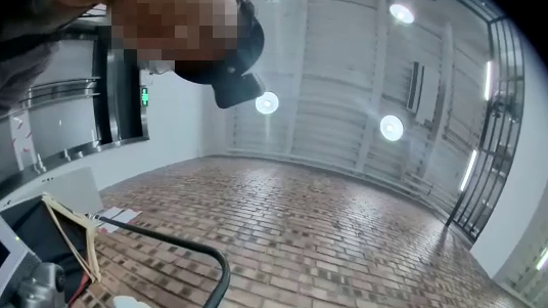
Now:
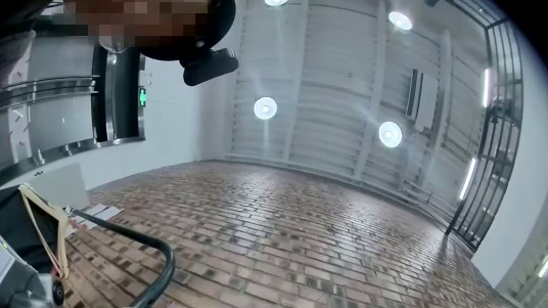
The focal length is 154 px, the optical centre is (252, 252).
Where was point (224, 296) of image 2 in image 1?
[253, 288]
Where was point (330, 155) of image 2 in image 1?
[332, 147]
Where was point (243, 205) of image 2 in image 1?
[255, 204]
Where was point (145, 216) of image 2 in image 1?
[165, 218]
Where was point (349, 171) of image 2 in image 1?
[351, 163]
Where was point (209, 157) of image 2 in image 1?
[211, 152]
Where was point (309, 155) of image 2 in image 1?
[311, 148]
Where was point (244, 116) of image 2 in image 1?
[246, 110]
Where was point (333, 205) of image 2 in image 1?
[337, 200]
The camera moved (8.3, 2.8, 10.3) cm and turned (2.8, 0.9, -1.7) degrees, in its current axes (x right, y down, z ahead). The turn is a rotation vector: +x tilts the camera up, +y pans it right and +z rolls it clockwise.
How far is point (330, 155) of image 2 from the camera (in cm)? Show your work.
Match in image 1: (332, 147)
Lens distortion: too large to triangulate
Estimated depth ≈ 337.5 cm
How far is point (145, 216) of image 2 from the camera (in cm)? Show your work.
Match in image 1: (165, 218)
Lens distortion: too large to triangulate
Estimated depth ≈ 86.8 cm
